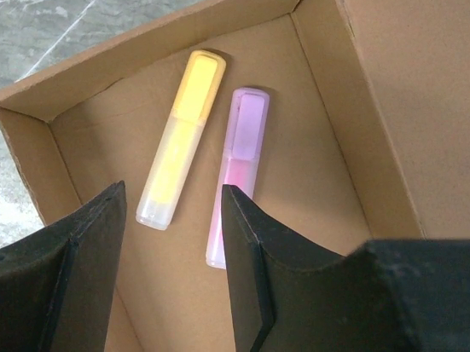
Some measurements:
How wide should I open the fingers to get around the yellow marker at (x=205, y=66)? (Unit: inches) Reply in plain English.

Side to side, the width of the yellow marker at (x=205, y=66) is about 0.9 in.

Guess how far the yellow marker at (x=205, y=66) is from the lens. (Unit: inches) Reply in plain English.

The yellow marker at (x=205, y=66) appears at a camera distance of 9.0 in.

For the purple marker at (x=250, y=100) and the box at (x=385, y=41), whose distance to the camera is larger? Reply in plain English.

Of the pair the purple marker at (x=250, y=100) and the box at (x=385, y=41), the one farther out is the purple marker.

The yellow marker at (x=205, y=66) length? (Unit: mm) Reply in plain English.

The physical length of the yellow marker at (x=205, y=66) comes to roughly 117 mm.

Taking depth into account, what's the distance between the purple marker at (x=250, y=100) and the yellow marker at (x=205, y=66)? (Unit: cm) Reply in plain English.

In the real scene, the purple marker at (x=250, y=100) and the yellow marker at (x=205, y=66) are separated by 3.5 cm, point to point.

